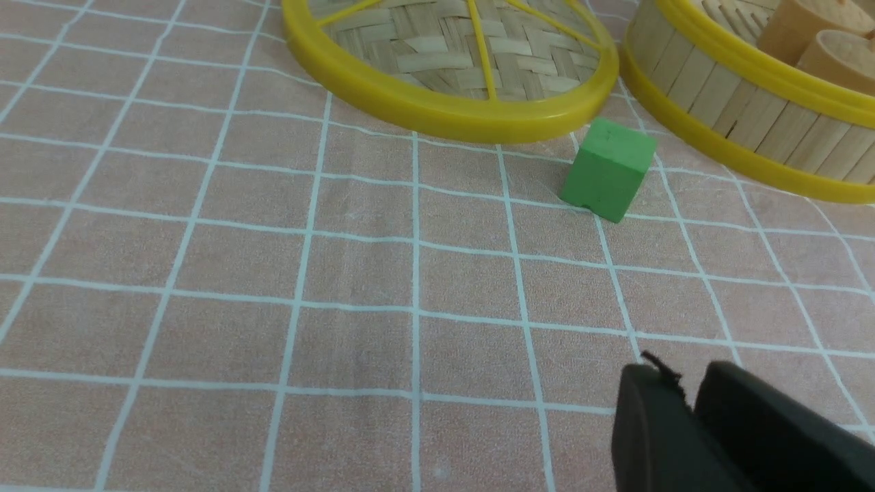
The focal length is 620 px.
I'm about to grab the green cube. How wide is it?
32 mm
